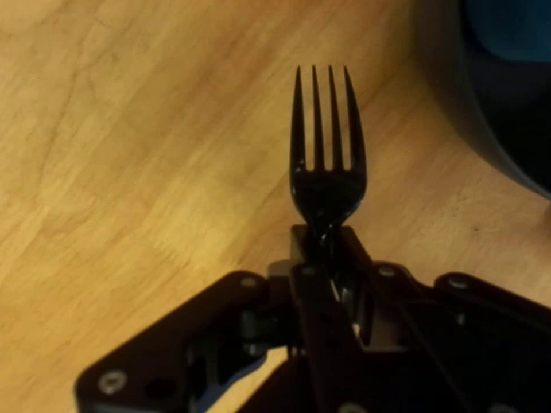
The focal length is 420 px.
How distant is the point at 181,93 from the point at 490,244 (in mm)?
179

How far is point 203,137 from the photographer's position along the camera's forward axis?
0.193 m

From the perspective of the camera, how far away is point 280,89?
0.639ft

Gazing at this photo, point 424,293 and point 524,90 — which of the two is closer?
point 424,293

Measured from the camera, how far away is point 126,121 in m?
0.185

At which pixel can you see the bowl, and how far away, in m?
[486,135], 0.146 m

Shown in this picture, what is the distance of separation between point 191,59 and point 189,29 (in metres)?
0.013

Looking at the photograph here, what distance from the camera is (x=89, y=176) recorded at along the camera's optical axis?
18.7cm

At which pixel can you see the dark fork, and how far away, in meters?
[328, 186], 0.162 meters

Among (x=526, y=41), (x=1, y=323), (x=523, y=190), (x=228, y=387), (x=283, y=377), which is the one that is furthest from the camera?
(x=523, y=190)

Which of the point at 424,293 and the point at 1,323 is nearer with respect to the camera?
the point at 424,293

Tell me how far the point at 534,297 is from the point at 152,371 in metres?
0.238

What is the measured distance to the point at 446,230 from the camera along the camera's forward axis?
22.8 centimetres

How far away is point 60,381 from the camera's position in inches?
8.17

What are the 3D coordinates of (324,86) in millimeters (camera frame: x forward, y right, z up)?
(197, 22, 56)

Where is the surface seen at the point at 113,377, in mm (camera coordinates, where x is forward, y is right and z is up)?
(82, -33, -35)

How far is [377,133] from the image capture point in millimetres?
209

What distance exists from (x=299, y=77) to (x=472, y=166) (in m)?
0.102

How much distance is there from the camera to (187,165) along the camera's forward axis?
0.195 meters
